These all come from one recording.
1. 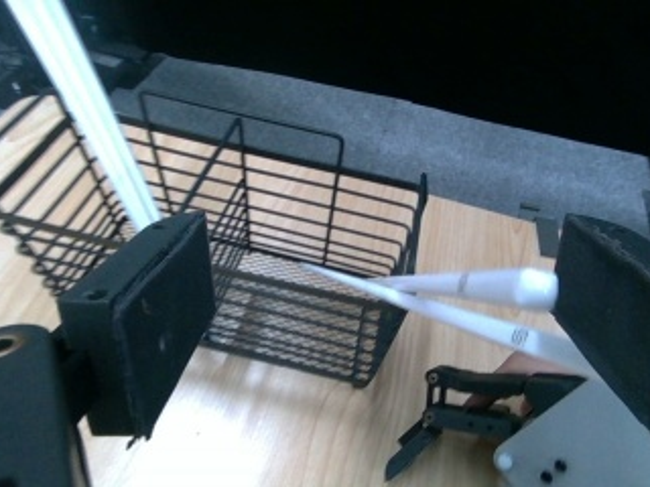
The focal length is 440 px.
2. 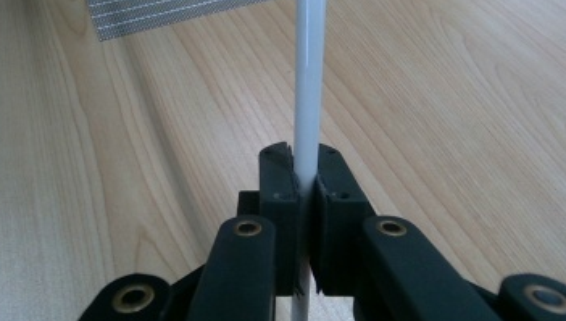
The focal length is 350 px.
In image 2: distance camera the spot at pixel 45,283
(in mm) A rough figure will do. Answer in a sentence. Along the camera's viewing axis, the spot at pixel 45,283 is 134 millimeters out.
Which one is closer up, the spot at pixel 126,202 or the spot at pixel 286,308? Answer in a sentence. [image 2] Between the spot at pixel 126,202 and the spot at pixel 286,308, the one closer to the camera is the spot at pixel 286,308.
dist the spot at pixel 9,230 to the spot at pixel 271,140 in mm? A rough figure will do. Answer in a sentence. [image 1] A string stretched from the spot at pixel 9,230 to the spot at pixel 271,140 would measure 1182 millimeters.
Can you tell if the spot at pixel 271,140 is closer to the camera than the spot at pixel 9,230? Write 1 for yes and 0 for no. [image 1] 0
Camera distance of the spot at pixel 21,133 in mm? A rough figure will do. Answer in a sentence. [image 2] The distance from the camera to the spot at pixel 21,133 is 168 millimeters.
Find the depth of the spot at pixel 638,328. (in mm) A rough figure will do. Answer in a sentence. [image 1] Seen from the camera, the spot at pixel 638,328 lies at a depth of 71 millimeters.
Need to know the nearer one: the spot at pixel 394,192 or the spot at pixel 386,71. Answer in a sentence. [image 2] Measured from the camera, the closer of the spot at pixel 394,192 and the spot at pixel 386,71 is the spot at pixel 394,192.
